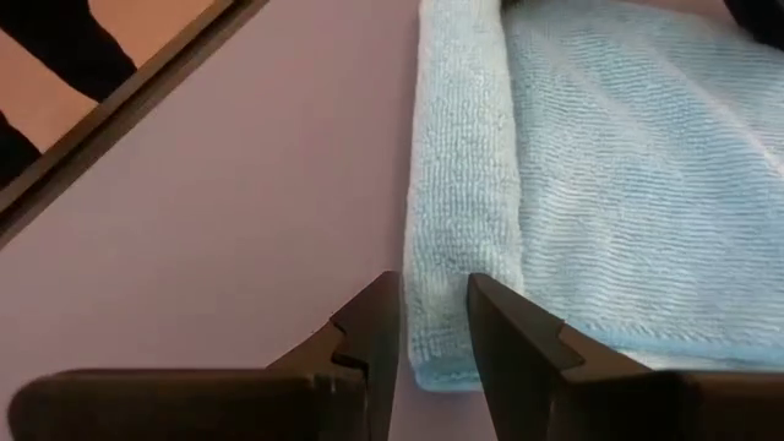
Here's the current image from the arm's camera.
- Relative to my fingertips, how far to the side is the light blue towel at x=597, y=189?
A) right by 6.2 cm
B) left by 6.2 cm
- A)
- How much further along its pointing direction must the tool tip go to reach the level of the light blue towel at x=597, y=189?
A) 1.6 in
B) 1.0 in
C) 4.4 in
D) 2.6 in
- A)
